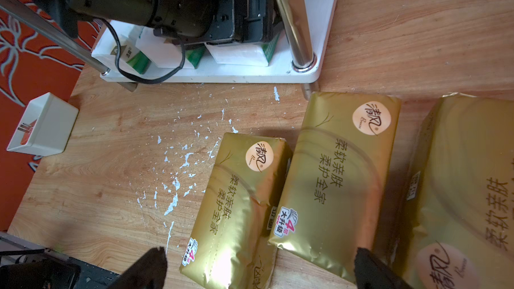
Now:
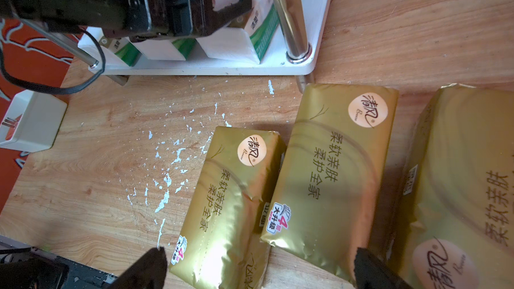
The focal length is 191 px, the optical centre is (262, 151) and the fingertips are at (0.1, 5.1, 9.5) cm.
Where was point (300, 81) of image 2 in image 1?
[305, 88]
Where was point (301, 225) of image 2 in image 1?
[307, 228]
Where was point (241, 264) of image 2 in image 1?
[250, 266]
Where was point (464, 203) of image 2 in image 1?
[465, 209]
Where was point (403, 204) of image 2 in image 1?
[406, 209]
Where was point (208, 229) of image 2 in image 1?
[218, 232]
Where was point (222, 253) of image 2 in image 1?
[231, 255]
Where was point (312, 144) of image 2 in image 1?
[317, 150]
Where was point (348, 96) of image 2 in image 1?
[352, 104]
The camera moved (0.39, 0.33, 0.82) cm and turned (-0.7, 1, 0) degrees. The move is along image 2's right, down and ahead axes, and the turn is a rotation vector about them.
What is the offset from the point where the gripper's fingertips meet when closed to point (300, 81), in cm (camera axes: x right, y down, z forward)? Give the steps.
In image 1: (305, 88)
Lens distortion: small
Corrected for the turn = (305, 88) rotated by (0.7, -1, 0) degrees = (302, 86)
Disparity in y = 86 − 81 = 5 px, too small to triangulate
Estimated depth ≈ 25.9 cm
Right of the camera ≈ 5.2 cm
Down from the camera ≈ -8.8 cm
From the fingertips = (right, down, depth) − fingertips = (5.2, -8.8, 25.9) − (0.1, 5.1, 9.5) = (5.1, -13.9, 16.4) cm
Between the fingers? no
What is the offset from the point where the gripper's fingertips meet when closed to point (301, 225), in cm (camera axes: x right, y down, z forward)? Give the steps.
In image 1: (307, 228)
Lens distortion: small
Corrected for the turn = (307, 228) rotated by (0.7, -1, 0) degrees = (303, 225)
Disparity in x = 303 − 301 = 2 px, too small to triangulate
Estimated depth ≈ 15.8 cm
Right of the camera ≈ 3.2 cm
Down from the camera ≈ 5.7 cm
From the fingertips = (right, down, depth) − fingertips = (3.2, 5.7, 15.8) − (0.1, 5.1, 9.5) = (3.1, 0.6, 6.3) cm
Between the fingers? no
